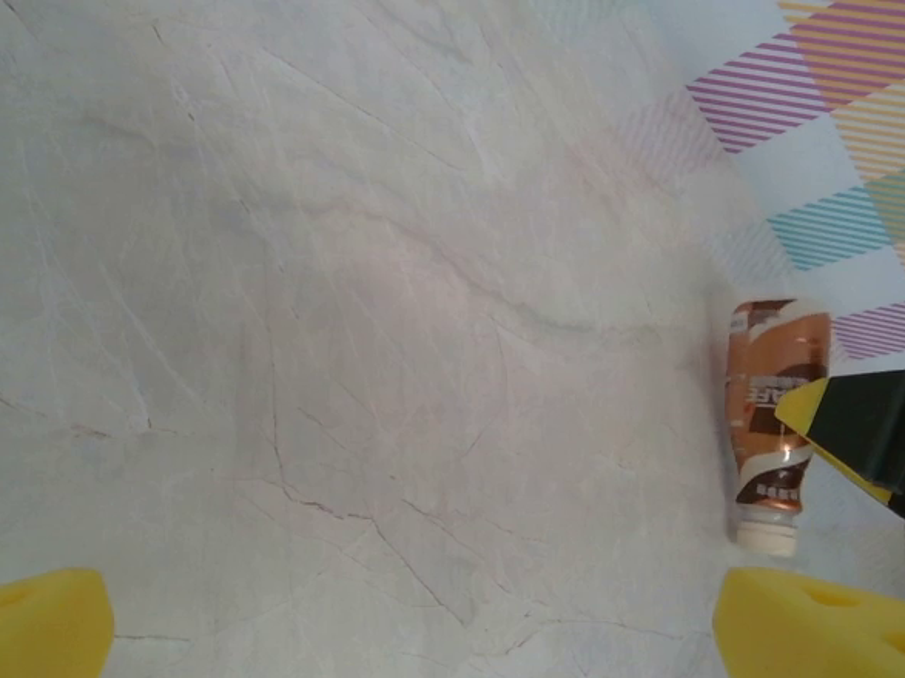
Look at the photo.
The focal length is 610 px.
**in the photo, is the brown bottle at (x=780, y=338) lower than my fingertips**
no

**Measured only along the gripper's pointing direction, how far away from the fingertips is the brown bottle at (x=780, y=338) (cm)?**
28.2 centimetres

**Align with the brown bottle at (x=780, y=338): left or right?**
right

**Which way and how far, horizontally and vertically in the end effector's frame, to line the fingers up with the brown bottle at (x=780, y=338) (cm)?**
right: 23.6 centimetres and down: 7.5 centimetres

